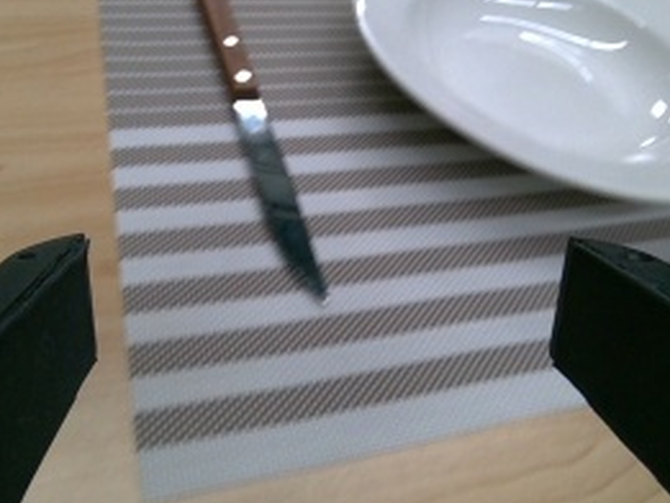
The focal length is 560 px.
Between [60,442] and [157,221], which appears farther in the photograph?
[157,221]

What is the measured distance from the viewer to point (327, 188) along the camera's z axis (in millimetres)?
235

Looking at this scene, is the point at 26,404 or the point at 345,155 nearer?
the point at 26,404

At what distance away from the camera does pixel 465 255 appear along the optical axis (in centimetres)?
23.0

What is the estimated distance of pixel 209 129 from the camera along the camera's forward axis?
0.791ft

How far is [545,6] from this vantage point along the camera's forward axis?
1.095 ft

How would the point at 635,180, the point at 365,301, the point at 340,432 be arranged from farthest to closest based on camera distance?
the point at 635,180
the point at 365,301
the point at 340,432

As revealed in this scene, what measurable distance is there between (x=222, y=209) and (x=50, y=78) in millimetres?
109

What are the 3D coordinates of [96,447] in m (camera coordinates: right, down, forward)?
(-0.069, 0.057, 0.155)

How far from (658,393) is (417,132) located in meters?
0.205

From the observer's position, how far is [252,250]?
0.208 meters

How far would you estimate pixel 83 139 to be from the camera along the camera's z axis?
22.2cm

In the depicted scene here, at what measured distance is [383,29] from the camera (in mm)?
258

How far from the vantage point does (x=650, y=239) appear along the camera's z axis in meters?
0.259

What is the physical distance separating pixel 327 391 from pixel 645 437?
4.37 inches

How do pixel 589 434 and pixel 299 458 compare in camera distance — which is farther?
pixel 589 434

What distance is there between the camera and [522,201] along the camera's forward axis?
0.840 feet

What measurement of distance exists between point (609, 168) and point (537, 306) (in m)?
0.065

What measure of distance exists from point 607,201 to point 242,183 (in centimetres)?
16.7

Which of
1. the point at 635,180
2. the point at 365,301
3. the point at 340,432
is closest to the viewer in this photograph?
the point at 340,432

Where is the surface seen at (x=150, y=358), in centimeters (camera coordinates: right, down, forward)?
(-5.9, 3.4, 17.4)

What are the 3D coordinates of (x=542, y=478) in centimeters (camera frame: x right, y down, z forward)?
(6.4, 7.0, 18.2)

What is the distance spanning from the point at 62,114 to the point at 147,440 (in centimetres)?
14.8
